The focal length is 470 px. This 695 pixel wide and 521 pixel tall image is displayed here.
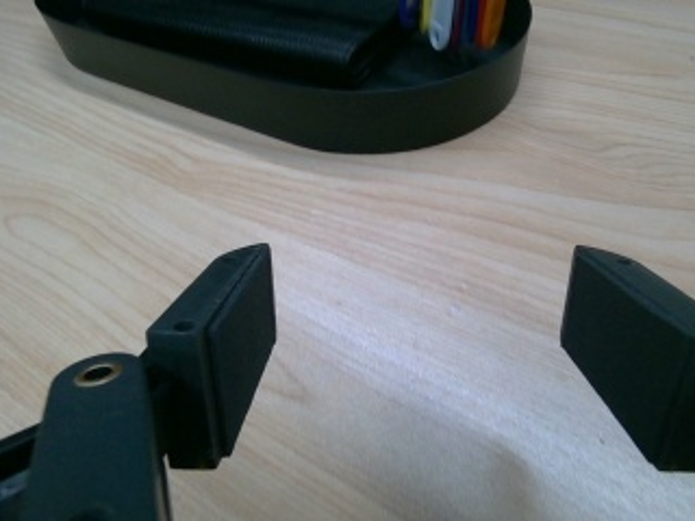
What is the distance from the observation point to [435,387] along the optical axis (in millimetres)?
133

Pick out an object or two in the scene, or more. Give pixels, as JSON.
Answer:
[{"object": "tags", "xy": [455, 20]}]

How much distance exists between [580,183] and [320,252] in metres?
0.107

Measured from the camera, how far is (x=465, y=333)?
5.62 inches

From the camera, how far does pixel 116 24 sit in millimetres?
287

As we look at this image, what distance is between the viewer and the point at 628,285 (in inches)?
3.14

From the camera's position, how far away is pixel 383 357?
0.141 m

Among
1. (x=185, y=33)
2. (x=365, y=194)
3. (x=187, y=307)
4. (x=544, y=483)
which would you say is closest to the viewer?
(x=187, y=307)

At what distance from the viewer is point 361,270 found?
0.163 meters

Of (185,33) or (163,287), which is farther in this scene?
(185,33)

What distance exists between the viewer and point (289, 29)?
24.2 cm

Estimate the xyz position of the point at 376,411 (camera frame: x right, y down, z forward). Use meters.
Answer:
(0.008, 0.042, 0.130)

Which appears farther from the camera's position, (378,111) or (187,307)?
(378,111)

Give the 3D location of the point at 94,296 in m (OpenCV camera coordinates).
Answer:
(-0.086, 0.012, 0.167)

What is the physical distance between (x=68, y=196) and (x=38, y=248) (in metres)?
0.029

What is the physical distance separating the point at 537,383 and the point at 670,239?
0.258 ft

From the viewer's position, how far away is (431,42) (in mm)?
254

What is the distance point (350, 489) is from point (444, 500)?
0.91 inches
